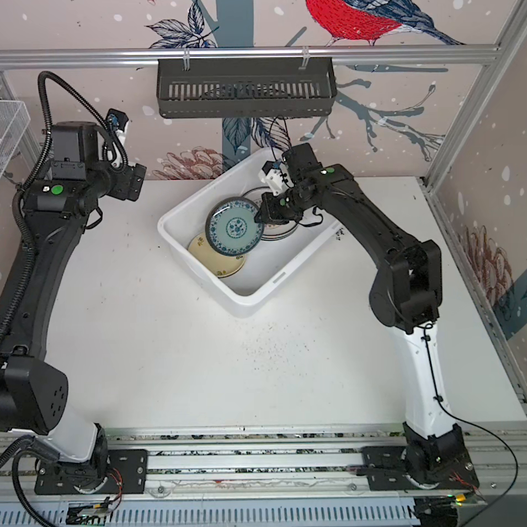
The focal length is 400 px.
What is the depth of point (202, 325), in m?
0.942
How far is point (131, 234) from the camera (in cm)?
112.0
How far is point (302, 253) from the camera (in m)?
0.895
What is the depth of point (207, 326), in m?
0.940
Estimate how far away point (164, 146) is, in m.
1.179
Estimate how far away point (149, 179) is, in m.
1.266
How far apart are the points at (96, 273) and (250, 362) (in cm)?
43.7
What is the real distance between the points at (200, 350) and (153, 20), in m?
0.757
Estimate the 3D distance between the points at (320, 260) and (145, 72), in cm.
65.8
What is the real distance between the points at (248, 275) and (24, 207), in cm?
60.7
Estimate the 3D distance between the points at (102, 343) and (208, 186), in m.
0.451
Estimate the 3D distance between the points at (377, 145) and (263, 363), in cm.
71.8
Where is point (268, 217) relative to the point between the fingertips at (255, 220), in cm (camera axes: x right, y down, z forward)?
1.9, -0.8, -11.2
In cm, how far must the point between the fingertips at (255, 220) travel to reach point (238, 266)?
12.8
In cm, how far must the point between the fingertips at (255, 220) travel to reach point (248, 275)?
14.3
